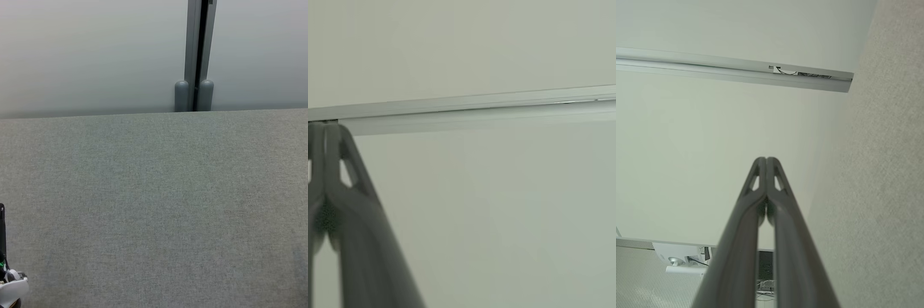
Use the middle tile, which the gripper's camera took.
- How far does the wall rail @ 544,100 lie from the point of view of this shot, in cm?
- 81.7 centimetres
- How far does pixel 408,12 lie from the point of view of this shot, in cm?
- 65.6 centimetres
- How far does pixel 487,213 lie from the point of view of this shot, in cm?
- 93.8 centimetres
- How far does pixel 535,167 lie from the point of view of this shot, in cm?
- 89.6 centimetres
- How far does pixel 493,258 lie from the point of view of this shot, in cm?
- 100.9 centimetres
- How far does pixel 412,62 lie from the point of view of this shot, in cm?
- 70.7 centimetres
